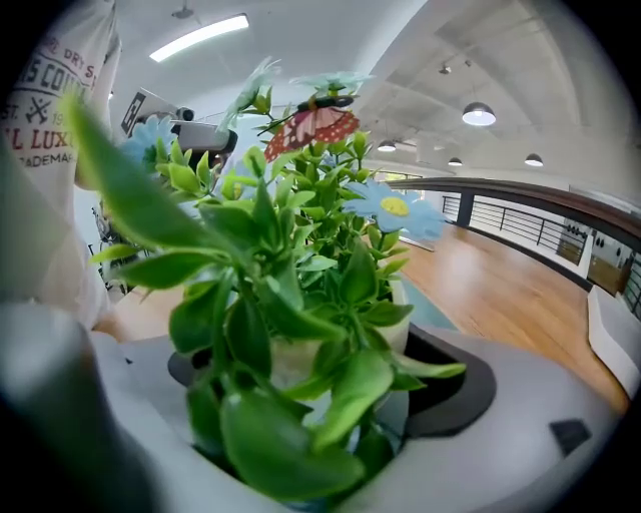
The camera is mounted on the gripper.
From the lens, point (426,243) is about 33.8cm away.
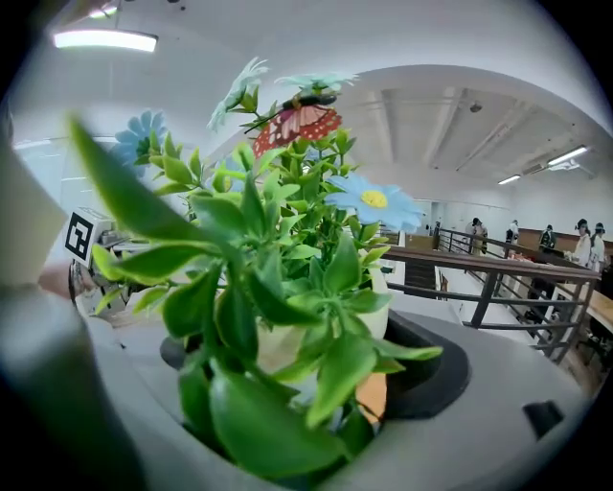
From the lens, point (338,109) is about 263.1cm away.
